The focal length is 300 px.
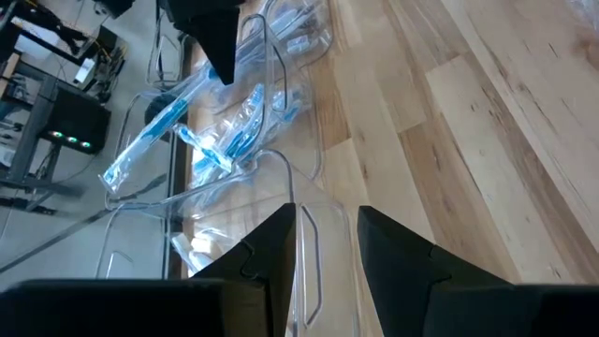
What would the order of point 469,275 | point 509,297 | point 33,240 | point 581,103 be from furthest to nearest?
point 33,240
point 581,103
point 469,275
point 509,297

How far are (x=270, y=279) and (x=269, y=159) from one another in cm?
32.0

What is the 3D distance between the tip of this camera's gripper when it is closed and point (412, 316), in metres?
0.047

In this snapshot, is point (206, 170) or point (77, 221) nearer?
point (206, 170)

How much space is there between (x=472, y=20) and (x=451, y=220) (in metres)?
0.195

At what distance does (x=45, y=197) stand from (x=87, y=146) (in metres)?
0.895

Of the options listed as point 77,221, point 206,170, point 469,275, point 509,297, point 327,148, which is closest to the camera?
point 509,297

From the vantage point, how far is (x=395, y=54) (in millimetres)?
325

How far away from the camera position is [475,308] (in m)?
0.047

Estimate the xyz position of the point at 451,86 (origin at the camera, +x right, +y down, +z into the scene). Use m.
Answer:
(0.137, -0.078, 0.276)

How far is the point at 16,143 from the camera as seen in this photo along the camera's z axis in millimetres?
2974

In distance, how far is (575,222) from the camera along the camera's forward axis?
19.2cm

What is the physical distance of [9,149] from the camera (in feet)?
9.710

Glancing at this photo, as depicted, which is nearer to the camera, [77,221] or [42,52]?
[77,221]

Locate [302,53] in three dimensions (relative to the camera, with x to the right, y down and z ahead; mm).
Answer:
(1, -157, 404)

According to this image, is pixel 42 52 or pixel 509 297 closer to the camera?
pixel 509 297

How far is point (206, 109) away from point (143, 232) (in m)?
0.217

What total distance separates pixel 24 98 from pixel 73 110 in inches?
20.62

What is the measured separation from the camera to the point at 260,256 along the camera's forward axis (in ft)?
0.224

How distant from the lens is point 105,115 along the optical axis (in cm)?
346.3

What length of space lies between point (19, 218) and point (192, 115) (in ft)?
15.369

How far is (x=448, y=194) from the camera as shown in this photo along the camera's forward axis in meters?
0.245

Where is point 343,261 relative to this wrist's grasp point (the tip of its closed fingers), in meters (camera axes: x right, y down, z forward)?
(0.028, 0.062, 0.164)

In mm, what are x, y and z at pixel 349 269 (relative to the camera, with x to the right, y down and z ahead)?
(42, 86, 268)

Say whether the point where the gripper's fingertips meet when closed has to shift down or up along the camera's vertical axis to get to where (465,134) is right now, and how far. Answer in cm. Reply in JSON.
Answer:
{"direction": "up", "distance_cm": 5.0}

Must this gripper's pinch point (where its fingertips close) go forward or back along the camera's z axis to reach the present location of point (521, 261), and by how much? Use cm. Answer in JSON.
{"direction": "forward", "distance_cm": 9.0}

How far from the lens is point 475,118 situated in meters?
0.254
